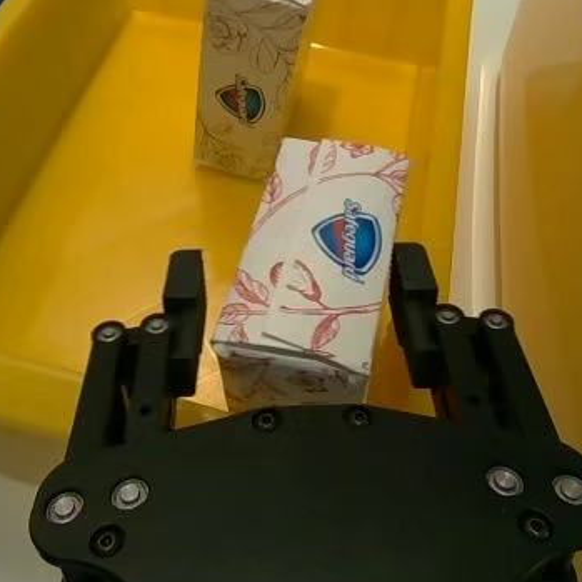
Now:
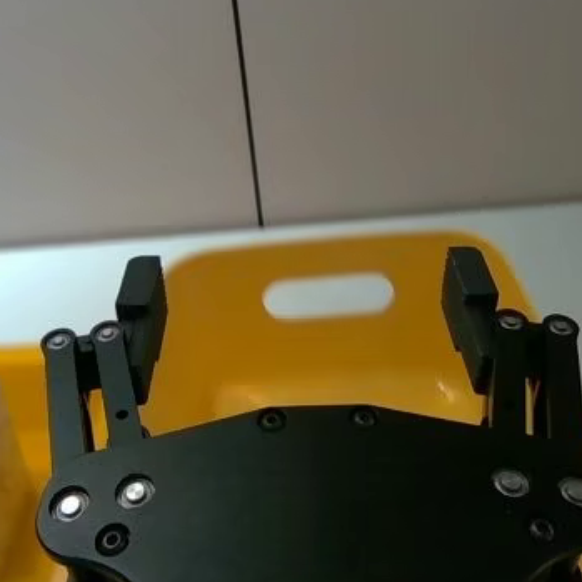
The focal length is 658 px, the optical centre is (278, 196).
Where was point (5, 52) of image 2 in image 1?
out of view
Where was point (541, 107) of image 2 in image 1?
out of view
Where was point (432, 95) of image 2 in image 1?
out of view
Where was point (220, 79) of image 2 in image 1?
out of view
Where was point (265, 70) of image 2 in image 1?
out of view
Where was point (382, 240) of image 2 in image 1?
out of view
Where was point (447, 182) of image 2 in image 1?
out of view
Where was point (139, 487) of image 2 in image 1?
on the gripper
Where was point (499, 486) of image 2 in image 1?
on the gripper
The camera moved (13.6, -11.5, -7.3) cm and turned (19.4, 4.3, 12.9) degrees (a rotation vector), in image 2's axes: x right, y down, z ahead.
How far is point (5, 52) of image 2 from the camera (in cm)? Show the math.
Match in image 1: out of view, so can't triangulate
Depth by eye: about 48.9 cm
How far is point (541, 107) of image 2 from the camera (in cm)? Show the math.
Match in image 1: out of view, so can't triangulate
Depth by eye: about 52.7 cm
